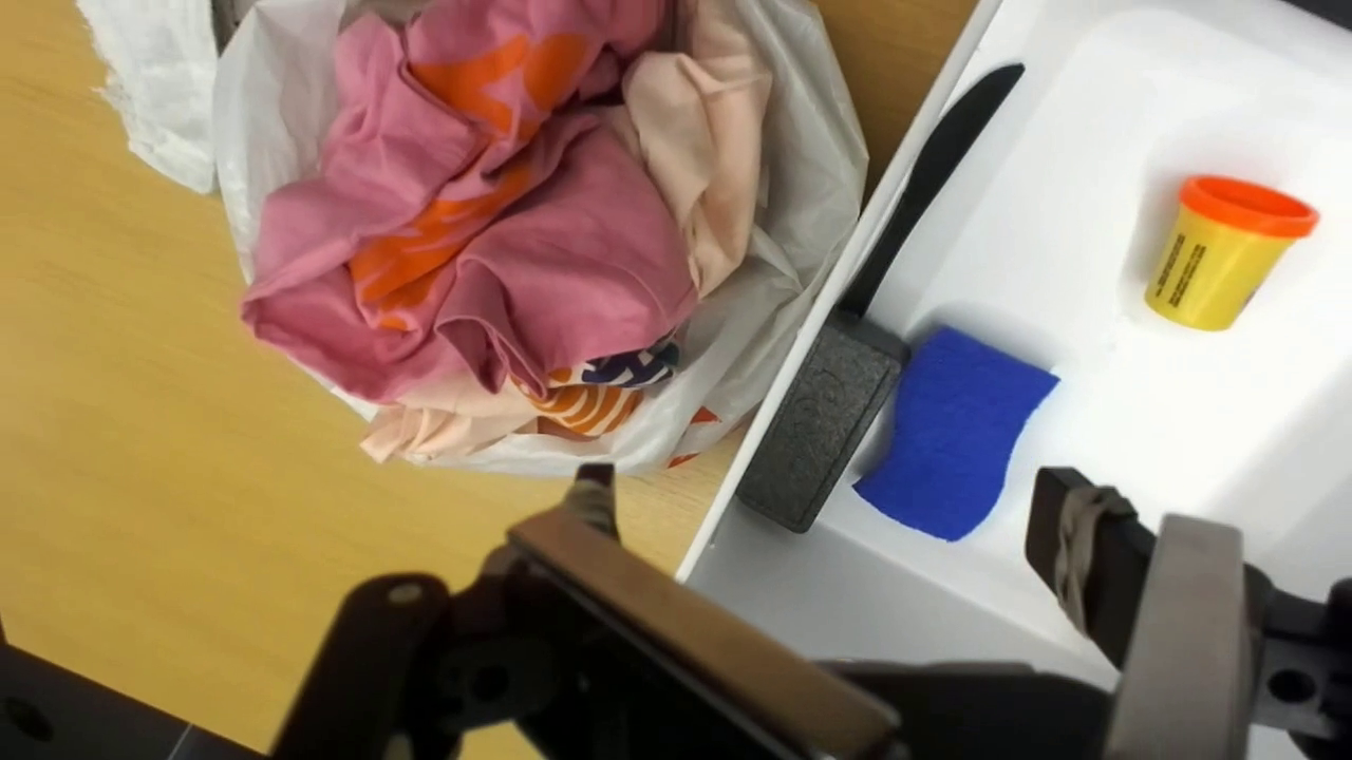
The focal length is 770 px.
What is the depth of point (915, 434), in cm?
43.0
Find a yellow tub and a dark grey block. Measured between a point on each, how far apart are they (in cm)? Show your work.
Yellow tub: at (1209, 268), depth ≈ 33.7 cm
Dark grey block: at (824, 422), depth ≈ 42.4 cm
Difference in the image plane ≈ 16.7 cm
Depth difference = 42.4 − 33.7 = 8.7 cm
Straight-line distance = √(difference in the image plane² + depth difference²) = √(16.7² + 8.7²) = 18.8 cm
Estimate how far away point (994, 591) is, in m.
0.479
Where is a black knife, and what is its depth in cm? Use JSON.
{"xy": [935, 174], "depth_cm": 39.0}
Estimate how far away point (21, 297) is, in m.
0.618
